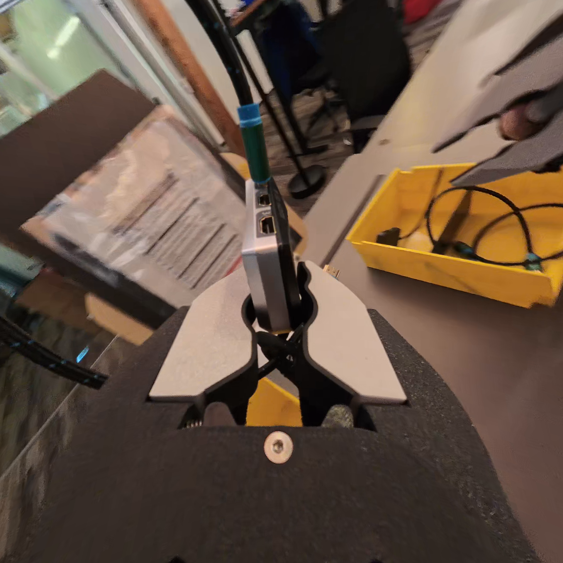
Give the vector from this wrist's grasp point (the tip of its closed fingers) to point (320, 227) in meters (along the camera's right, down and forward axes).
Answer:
(0.115, -0.148, 0.546)

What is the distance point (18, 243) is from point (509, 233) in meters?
0.735

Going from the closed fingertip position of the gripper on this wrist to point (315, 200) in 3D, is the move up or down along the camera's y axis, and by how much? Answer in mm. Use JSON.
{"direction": "up", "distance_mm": 693}

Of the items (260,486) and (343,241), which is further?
(343,241)

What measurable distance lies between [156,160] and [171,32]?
2.874 meters

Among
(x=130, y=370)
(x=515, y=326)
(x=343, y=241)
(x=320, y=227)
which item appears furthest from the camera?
(x=320, y=227)

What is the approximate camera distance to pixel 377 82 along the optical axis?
1.203 m

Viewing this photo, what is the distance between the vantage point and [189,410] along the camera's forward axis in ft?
0.198

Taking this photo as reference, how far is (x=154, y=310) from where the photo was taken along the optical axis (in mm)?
351

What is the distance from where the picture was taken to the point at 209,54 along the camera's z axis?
415.6cm

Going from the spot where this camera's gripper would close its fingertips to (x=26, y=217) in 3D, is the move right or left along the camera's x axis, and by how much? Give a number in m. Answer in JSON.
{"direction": "left", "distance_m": 0.301}

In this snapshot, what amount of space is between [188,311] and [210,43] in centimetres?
599.6

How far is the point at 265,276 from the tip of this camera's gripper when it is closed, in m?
0.058

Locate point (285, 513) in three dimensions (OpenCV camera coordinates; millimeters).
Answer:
(1, 40, 41)

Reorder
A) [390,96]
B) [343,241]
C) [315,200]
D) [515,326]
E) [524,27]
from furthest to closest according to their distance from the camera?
[315,200], [390,96], [524,27], [343,241], [515,326]

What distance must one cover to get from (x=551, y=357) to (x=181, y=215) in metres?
0.548

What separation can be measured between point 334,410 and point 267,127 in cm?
466.6

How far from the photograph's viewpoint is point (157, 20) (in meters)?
2.051

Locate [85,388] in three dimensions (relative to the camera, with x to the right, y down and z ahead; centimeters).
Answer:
(-184.5, 100.7, 222.0)

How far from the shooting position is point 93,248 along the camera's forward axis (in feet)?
1.014

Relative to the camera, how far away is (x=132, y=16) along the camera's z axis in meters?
3.218

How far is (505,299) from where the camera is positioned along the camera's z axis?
14.17 inches

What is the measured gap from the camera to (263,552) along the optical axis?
0.037 m

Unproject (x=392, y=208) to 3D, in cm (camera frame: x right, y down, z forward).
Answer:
(25.2, -16.6, 53.9)

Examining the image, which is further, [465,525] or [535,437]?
[535,437]

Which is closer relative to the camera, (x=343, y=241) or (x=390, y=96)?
(x=343, y=241)

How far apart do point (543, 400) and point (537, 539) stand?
14.1cm
